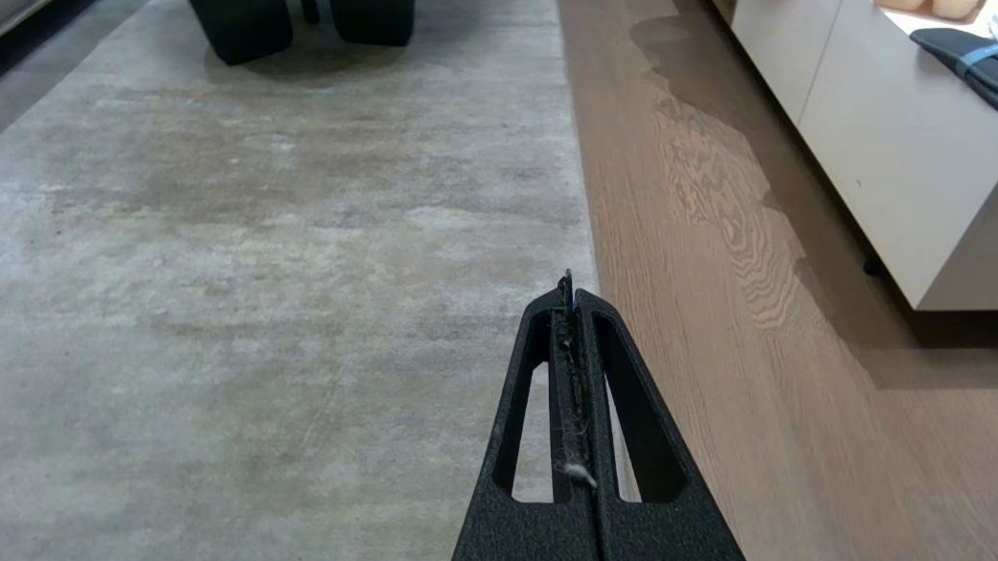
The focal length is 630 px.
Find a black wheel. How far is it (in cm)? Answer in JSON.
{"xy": [249, 29], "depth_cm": 173.2}
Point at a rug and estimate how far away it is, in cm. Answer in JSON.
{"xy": [231, 259], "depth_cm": 119.4}
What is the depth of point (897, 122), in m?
0.985
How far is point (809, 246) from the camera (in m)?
1.238
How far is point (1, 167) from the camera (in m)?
1.407
